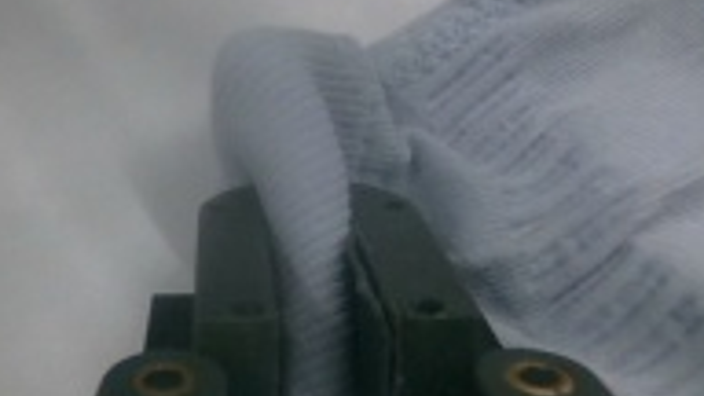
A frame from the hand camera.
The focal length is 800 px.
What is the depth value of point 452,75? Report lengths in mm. approx. 113 mm
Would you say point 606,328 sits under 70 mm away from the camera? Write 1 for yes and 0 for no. 0
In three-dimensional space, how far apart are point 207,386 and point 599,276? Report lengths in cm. approx. 4.9 cm
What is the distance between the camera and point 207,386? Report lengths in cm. approx. 6.6 cm
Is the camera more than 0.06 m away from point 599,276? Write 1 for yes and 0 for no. 1
